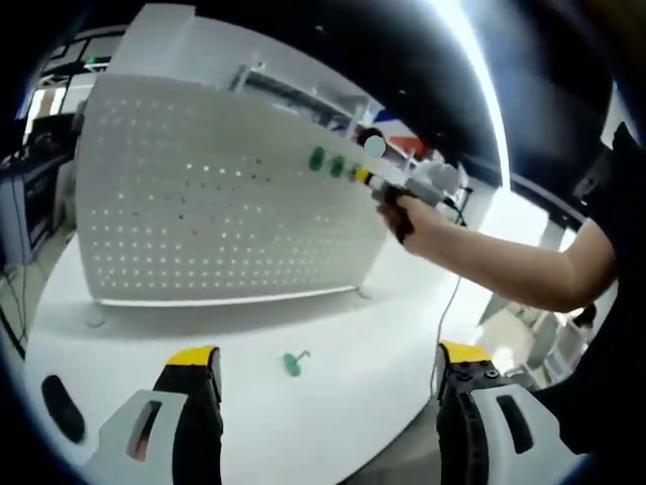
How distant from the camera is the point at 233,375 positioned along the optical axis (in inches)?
10.35

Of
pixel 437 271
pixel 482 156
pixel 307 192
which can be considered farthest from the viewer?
pixel 482 156

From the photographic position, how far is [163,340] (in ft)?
0.819

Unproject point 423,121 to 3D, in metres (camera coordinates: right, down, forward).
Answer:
(1.941, -2.501, 3.457)

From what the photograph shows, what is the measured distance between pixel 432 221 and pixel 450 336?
50.2 centimetres

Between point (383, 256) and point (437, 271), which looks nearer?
point (383, 256)

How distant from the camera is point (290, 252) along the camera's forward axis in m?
0.428

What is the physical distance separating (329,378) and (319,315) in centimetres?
17.0

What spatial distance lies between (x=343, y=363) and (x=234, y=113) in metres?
0.457

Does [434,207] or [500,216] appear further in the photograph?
[500,216]

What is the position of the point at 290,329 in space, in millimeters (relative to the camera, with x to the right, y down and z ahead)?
(-73, 167, 406)

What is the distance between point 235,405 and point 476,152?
17.284 ft

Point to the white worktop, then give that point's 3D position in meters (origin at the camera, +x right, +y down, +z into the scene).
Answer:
(333, 404), at (0.011, 0.252, 0.276)

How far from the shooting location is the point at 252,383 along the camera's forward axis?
26.5 cm

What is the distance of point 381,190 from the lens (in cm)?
34.2

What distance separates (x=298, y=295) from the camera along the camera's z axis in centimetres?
51.4

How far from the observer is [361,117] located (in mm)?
2548

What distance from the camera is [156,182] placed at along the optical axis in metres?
0.217
